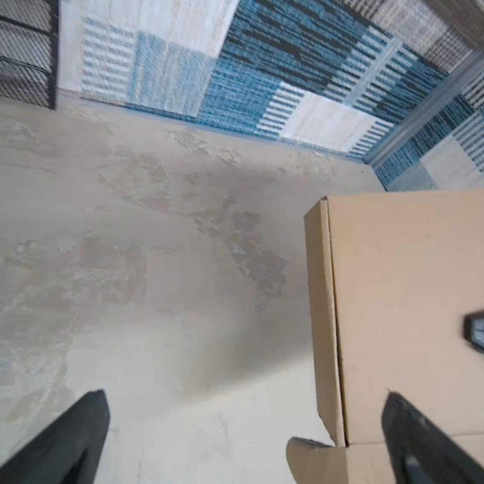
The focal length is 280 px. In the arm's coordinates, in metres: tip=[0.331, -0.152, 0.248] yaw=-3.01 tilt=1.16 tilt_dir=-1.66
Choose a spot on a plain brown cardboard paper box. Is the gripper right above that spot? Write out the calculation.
Plain brown cardboard paper box: pixel (416, 260)
Where the gripper would land: (127, 451)
Gap right in the image: about 0.136 m
Gap up in the image: about 0.094 m
Image right, in the arm's axes = (cos(yaw), sin(yaw)) = (cos(-3.01), sin(-3.01)) = (-0.991, -0.131)
Image up, in the arm's axes = (-sin(yaw), cos(yaw)) = (0.131, -0.991)
Move = gap right * image right + gap up * image up = 0.136 * (-0.991, -0.131) + 0.094 * (0.131, -0.991) = (-0.122, -0.111) m
Goal = tip + move = (0.331, -0.152) + (-0.122, -0.111) = (0.209, -0.263) m
Distance to move = sqrt((-0.122)^2 + (-0.111)^2) = 0.165 m
Lined up (within 0.02 m)? 0.165 >= 0.02, so no
